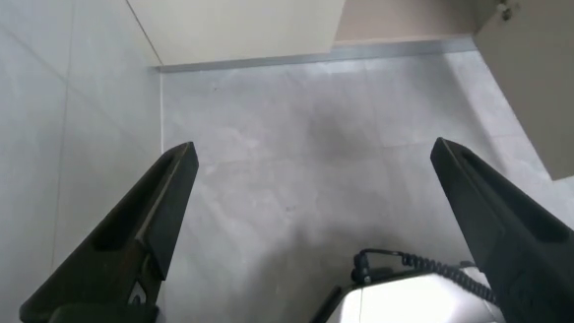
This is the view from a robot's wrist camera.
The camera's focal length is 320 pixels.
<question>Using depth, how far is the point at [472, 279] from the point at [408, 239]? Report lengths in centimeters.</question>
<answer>24.8 centimeters.</answer>
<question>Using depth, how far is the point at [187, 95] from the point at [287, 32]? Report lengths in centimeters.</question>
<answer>29.8 centimeters.</answer>
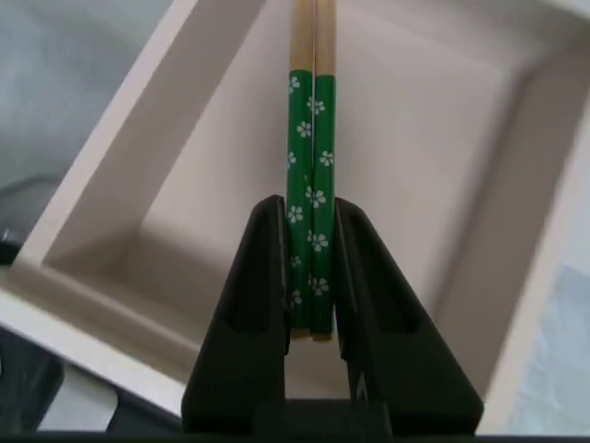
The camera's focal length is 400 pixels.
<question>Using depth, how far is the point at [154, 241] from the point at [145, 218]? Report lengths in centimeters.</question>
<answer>2.8 centimeters.</answer>
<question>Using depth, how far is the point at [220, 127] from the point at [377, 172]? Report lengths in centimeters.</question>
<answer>18.5 centimeters.</answer>
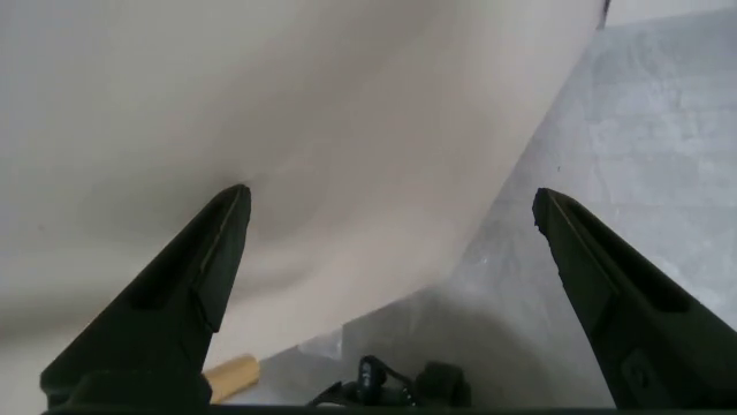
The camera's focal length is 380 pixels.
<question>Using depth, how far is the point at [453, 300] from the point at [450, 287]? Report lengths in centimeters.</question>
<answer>2.2 centimeters.</answer>
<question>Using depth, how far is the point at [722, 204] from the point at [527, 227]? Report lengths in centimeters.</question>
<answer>23.7 centimeters.</answer>
